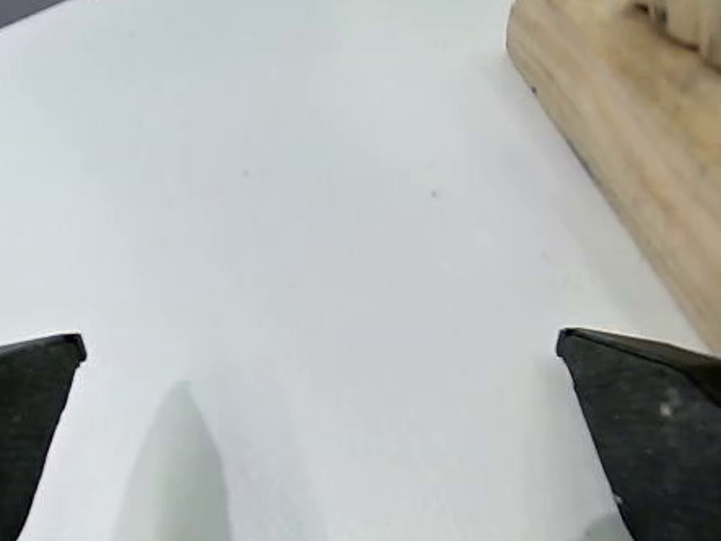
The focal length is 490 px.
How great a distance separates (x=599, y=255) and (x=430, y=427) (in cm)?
6.0

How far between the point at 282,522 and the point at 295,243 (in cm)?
7.4

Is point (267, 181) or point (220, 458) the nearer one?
point (220, 458)

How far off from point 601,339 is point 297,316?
0.225ft

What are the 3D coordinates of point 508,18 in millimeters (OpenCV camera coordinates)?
(48, -80, 172)

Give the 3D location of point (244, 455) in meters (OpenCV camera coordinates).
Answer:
(-0.024, 0.039, 0.099)

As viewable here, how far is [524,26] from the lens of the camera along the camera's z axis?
163 millimetres

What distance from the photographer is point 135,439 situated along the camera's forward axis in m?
0.10

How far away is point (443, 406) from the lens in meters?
0.10

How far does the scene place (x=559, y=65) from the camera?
0.14 meters

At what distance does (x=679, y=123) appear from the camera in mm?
105

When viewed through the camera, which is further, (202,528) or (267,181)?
(267,181)

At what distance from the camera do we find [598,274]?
0.12m

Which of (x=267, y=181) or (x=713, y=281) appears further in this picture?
(x=267, y=181)

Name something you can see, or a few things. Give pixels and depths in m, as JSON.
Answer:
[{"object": "board", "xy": [684, 168], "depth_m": 0.101}]

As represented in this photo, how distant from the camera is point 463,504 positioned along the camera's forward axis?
0.280ft

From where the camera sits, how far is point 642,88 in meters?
0.12

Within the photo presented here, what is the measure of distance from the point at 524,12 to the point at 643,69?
0.06m
